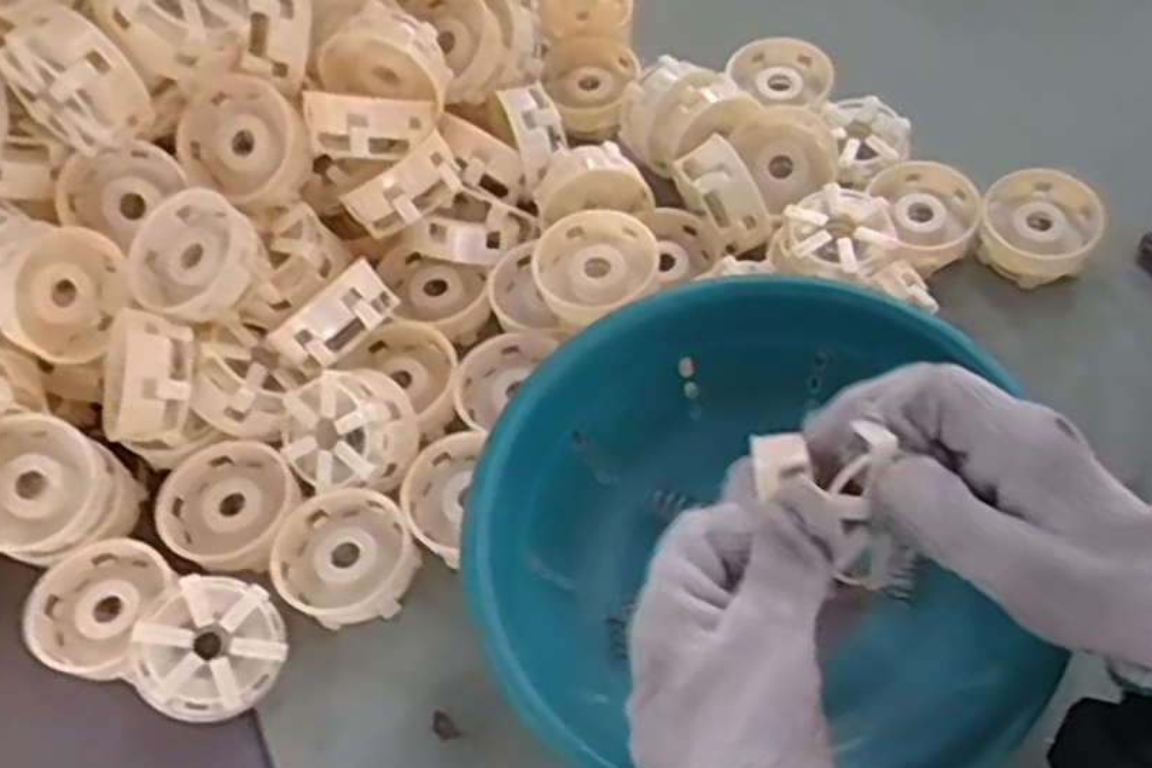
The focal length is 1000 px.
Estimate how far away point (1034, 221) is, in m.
0.58
